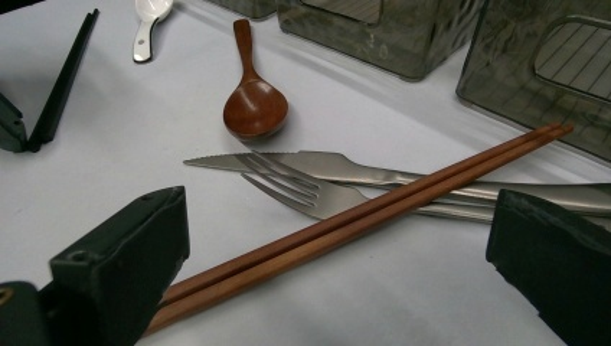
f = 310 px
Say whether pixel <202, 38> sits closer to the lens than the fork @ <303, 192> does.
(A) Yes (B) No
(B) No
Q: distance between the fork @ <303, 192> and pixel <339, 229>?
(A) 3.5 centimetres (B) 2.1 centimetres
(A) 3.5 centimetres
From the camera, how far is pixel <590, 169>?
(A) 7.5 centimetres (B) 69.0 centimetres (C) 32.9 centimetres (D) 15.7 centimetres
(D) 15.7 centimetres
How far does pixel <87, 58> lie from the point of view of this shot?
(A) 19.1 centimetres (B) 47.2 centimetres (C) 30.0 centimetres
(C) 30.0 centimetres
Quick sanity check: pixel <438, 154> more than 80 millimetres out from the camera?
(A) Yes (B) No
(A) Yes
